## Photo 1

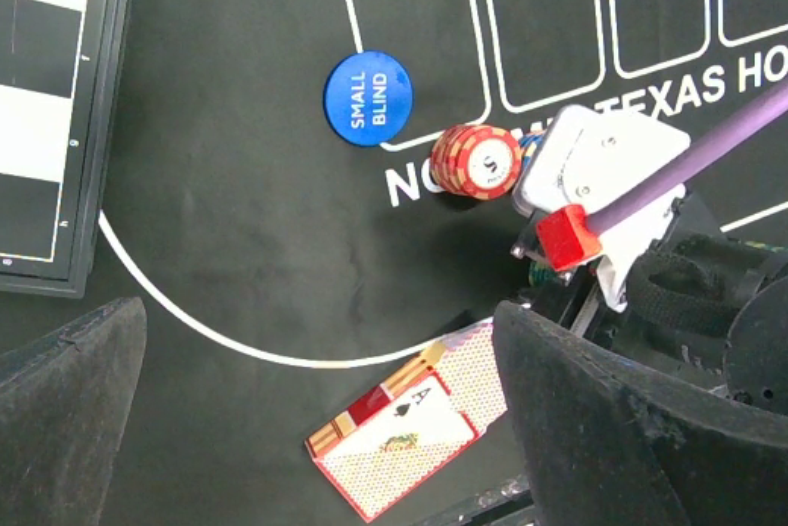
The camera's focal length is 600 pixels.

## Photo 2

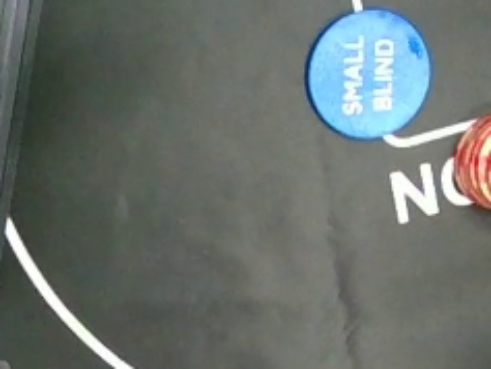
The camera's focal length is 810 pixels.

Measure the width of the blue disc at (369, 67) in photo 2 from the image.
Around 2.0 in across.

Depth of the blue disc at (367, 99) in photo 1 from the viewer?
Estimated at 12.4 in.

